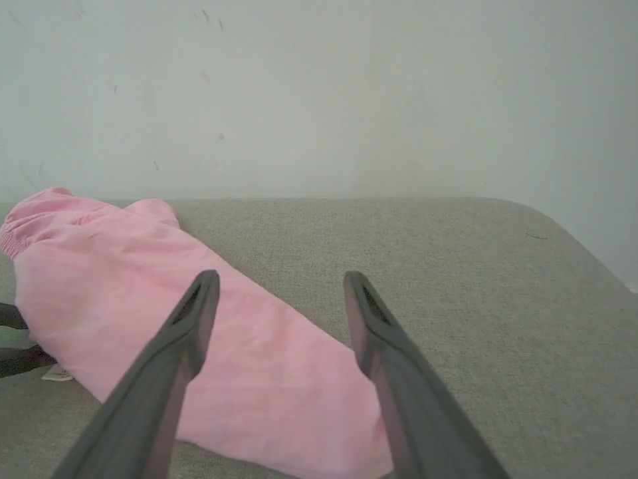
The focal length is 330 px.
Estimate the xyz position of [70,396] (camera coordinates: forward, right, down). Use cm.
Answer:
(18.9, -15.7, 10.0)

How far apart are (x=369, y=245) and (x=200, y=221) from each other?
19.0 centimetres

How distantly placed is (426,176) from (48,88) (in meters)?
0.619

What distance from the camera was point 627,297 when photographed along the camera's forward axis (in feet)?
1.011

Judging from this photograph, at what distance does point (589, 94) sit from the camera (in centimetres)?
48.5

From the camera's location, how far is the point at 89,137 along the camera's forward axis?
0.506 meters

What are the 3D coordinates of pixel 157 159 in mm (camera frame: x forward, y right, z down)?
(532, -275, -137)

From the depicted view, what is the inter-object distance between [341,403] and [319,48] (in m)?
0.431

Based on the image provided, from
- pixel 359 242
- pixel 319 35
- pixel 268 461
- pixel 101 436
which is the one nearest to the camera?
pixel 101 436

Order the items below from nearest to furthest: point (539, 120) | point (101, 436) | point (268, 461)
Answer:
point (101, 436) → point (268, 461) → point (539, 120)

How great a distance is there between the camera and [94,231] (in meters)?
0.238

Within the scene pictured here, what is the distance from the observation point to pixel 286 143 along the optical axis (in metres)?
0.520

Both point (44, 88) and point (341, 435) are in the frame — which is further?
point (44, 88)

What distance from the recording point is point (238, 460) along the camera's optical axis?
0.169 meters

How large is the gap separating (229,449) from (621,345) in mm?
286

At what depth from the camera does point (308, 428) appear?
17.1 centimetres

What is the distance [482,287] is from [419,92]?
30.9 centimetres

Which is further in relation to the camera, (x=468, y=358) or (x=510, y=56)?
(x=510, y=56)

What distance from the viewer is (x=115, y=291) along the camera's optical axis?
0.713 feet

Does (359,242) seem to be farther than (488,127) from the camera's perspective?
No

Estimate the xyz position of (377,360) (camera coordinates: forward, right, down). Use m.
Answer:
(0.081, 0.014, 0.029)

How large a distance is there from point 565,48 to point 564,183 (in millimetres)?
216

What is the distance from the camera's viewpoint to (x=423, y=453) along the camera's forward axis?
59 mm
